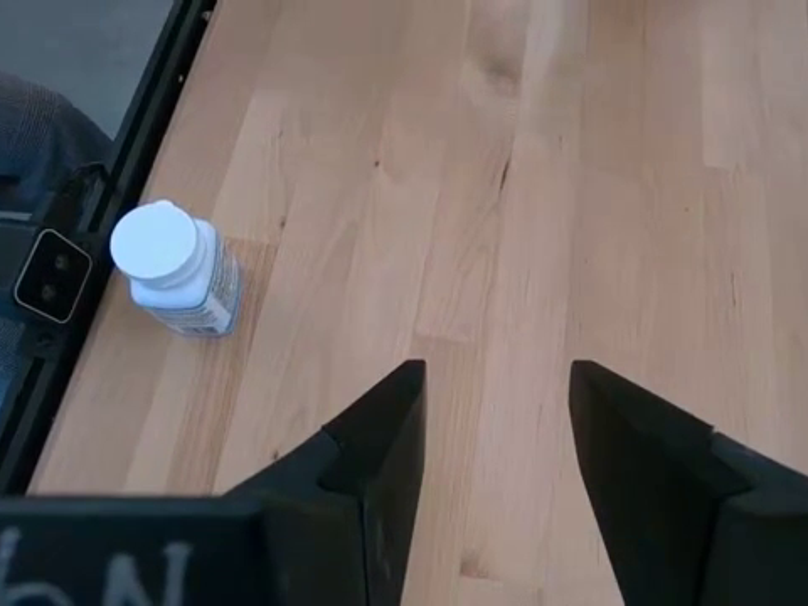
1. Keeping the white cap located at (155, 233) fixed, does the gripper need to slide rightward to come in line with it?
No
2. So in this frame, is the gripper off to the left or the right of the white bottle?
Right
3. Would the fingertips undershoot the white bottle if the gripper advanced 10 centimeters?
Yes
